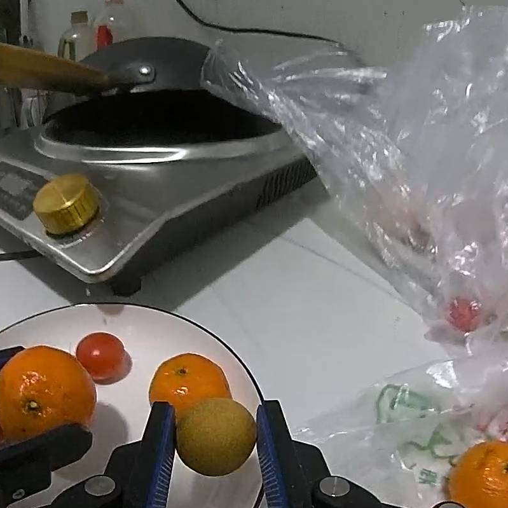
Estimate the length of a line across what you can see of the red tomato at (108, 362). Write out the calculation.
Actual size ≈ 3.0 cm
Opposite edges: (87, 335), (120, 377)
Size in the image = sqrt((120 - 87)^2 + (377 - 335)^2) = 53 px
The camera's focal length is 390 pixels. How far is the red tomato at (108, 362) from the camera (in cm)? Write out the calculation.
Depth = focal length * actual size / size in the image = 390 * 3.0 / 53 = 22.1 cm
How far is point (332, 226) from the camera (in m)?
0.390
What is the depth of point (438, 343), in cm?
26.1
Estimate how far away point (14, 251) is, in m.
0.341
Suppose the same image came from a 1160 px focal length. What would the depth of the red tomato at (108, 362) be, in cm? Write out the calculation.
Depth = focal length * actual size / size in the image = 1160 * 3.0 / 53 = 65.7 cm
